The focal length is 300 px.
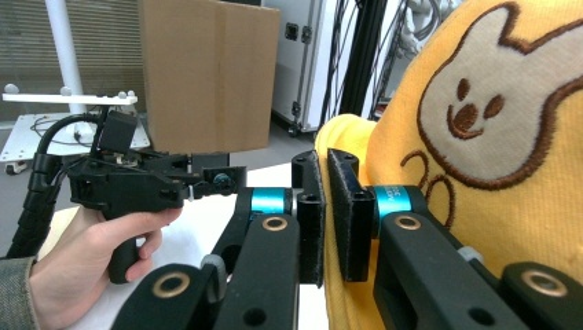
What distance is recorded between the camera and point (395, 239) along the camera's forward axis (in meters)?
0.065

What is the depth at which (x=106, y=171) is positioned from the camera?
22.5 cm

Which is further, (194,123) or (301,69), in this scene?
(301,69)

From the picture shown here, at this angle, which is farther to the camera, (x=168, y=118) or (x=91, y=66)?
(x=91, y=66)

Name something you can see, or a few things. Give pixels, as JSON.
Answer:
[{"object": "yellow fabric", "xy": [344, 136]}]

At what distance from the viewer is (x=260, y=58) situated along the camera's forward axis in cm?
175.5

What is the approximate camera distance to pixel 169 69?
4.897 ft

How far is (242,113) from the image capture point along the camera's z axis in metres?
1.837

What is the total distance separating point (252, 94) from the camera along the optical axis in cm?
181.9

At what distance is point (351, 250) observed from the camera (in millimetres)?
83

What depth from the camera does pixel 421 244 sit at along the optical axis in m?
0.063

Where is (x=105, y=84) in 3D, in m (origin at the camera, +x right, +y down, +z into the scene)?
(-1.343, -0.587, 2.143)

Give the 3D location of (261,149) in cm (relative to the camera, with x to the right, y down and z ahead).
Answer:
(-19.3, -11.1, 200.5)

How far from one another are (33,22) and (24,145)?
81.3cm

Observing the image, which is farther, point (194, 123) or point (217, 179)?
point (194, 123)

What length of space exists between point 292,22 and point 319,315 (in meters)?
2.070

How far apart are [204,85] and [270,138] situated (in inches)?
27.04

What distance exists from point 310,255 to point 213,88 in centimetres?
169.9
